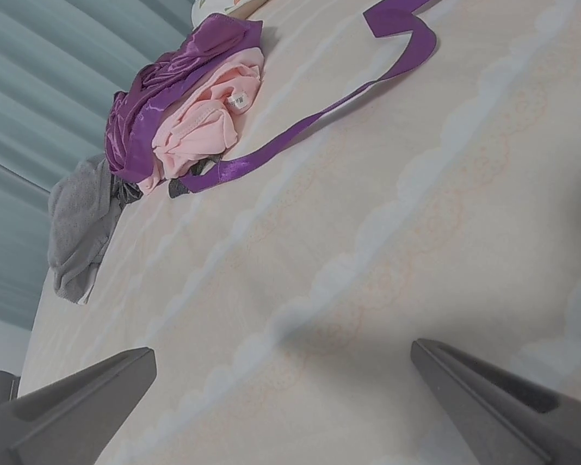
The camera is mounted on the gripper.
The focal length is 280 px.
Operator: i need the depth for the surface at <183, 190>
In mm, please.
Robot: 270 mm.
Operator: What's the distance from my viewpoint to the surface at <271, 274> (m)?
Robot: 0.148 m.
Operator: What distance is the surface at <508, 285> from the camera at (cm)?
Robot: 7.6 cm.
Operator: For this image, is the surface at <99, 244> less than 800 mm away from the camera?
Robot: Yes.
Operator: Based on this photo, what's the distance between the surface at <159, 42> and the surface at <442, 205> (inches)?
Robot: 60.4 in.
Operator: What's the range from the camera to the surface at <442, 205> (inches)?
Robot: 4.0 in.
